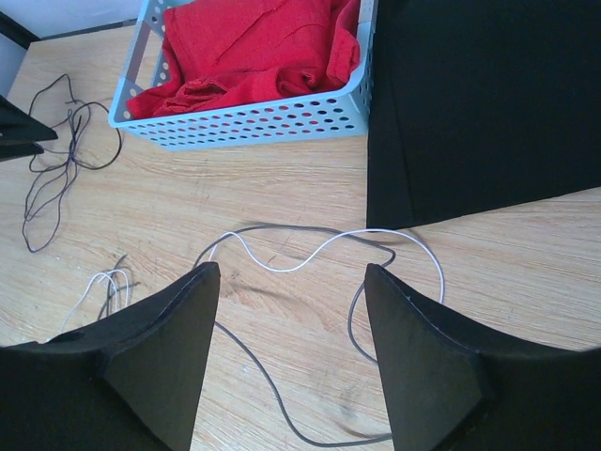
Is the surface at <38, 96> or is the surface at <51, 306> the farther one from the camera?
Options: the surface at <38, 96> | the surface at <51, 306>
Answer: the surface at <38, 96>
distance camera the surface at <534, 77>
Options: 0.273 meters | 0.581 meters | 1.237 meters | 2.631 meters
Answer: 0.273 meters
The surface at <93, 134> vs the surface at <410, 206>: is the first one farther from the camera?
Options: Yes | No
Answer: Yes
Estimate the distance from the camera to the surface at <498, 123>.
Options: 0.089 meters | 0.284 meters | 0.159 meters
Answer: 0.284 meters
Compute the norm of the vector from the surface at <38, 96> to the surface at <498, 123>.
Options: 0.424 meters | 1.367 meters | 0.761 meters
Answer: 0.761 meters
